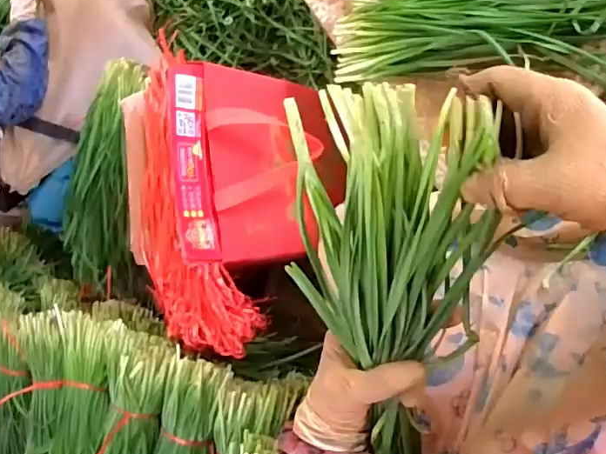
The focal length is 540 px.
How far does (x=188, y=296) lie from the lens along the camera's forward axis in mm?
703

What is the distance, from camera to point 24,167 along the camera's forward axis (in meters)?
1.12

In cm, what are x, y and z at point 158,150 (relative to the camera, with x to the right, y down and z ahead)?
(-20.9, -10.5, 74.4)

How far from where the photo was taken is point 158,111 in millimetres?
748

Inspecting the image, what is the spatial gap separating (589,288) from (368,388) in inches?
9.42

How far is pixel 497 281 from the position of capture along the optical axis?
1.690 feet

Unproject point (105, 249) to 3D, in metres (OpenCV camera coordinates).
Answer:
(-0.398, 0.050, 1.023)

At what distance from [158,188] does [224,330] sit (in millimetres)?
221

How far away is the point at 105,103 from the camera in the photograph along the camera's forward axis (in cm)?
92.2

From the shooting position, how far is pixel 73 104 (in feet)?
3.71

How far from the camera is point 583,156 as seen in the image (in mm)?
235

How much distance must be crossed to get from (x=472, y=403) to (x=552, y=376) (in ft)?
0.27

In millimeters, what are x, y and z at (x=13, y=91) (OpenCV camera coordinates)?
(-606, -257, 958)

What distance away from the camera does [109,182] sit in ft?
3.23

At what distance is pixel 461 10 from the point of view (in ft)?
1.89
